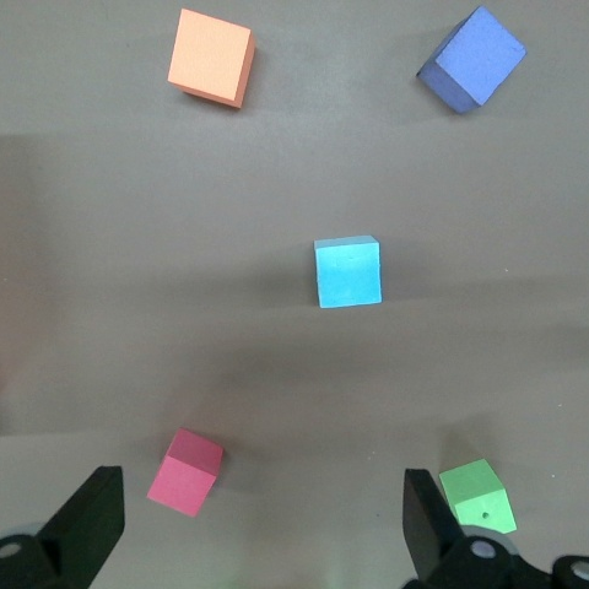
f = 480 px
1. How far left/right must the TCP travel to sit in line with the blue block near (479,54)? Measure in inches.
right by 6.7 in
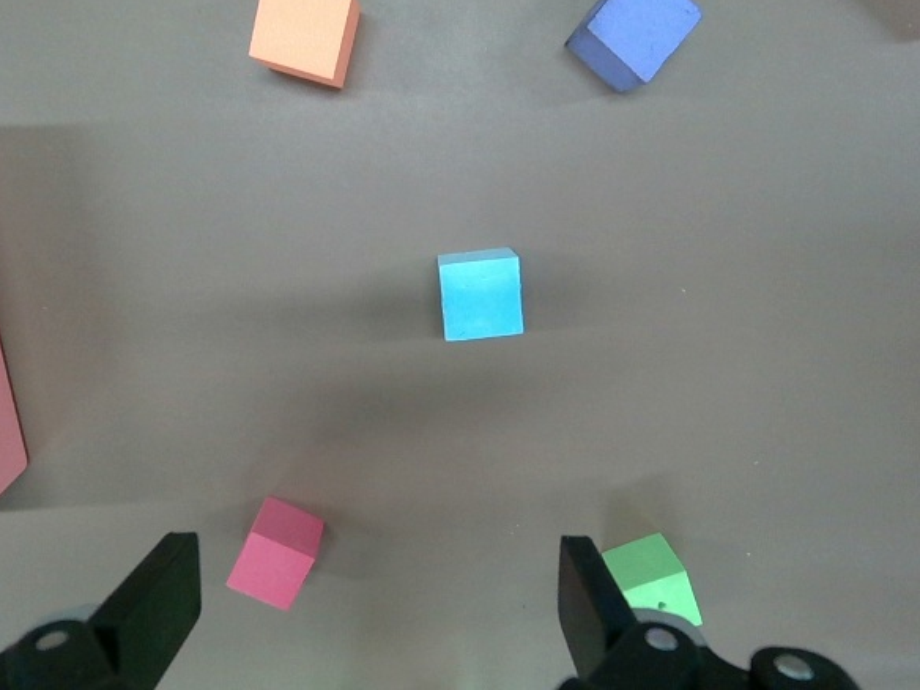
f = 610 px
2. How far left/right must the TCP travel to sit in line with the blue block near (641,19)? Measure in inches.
right by 6.4 in
